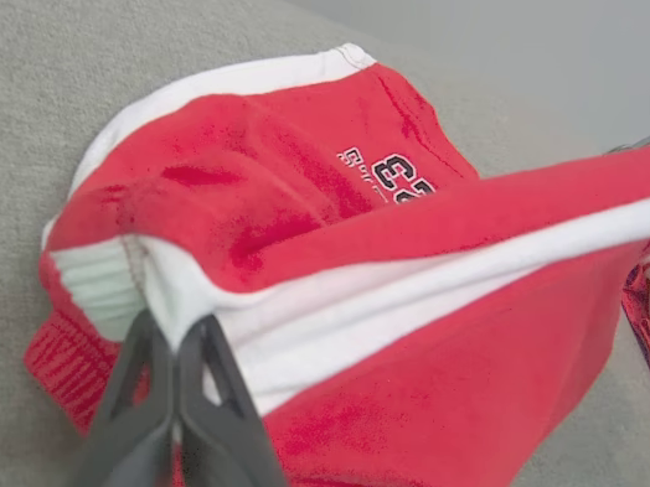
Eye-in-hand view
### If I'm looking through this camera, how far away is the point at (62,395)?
About 15.2 centimetres

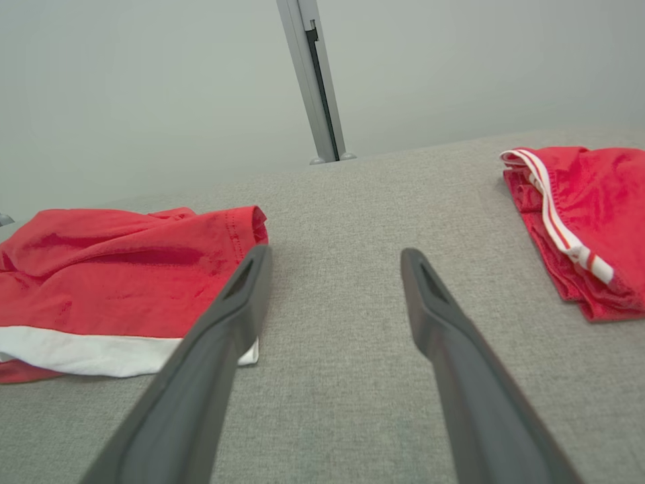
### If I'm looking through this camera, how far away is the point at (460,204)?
About 28.5 centimetres

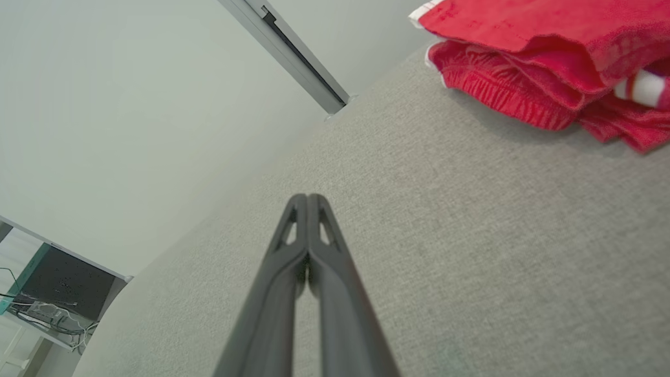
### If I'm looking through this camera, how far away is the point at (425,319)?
About 17.4 centimetres

